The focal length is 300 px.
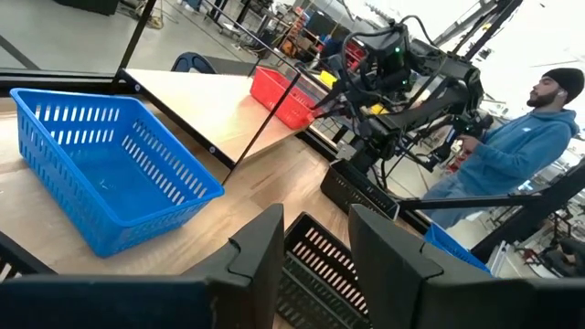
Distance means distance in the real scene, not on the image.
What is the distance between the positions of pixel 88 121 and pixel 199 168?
0.120 metres

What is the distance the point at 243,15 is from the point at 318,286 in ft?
13.398

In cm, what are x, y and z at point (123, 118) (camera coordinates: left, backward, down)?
(18.6, -32.0, -5.3)

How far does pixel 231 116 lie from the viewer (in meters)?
0.484

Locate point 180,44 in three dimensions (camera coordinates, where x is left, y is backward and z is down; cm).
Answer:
(127.9, -329.9, -137.9)

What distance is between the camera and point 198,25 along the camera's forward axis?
406.6 cm

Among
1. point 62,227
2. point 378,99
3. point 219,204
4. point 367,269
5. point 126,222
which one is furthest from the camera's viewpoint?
point 378,99

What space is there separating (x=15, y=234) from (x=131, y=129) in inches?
5.87

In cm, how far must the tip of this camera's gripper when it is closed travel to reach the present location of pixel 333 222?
41.4

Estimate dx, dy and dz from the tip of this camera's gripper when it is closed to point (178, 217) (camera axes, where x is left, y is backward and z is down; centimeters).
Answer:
(11.2, -15.0, 2.5)

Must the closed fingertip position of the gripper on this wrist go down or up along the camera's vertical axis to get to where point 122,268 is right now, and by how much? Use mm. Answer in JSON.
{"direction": "down", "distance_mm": 61}

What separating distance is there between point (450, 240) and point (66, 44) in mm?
2882

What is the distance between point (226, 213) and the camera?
0.360 m

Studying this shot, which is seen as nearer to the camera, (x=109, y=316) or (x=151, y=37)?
(x=109, y=316)

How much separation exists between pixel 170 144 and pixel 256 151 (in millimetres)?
157

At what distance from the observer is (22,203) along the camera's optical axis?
225 mm

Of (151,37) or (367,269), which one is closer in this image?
(367,269)

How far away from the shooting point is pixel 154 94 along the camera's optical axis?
14.90 inches

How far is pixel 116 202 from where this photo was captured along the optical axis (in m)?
0.273

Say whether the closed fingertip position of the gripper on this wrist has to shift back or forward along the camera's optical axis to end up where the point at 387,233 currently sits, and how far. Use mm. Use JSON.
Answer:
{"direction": "back", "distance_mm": 30}

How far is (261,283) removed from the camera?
2.52 inches

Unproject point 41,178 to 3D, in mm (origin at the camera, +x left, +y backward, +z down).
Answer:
(208, -240, 9)

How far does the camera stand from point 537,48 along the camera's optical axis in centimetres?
279.1

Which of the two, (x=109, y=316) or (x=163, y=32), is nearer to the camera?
(x=109, y=316)

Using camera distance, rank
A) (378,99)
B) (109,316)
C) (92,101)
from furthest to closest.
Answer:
(378,99), (92,101), (109,316)

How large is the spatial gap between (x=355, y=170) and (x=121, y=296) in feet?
2.087

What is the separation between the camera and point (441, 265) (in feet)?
0.205
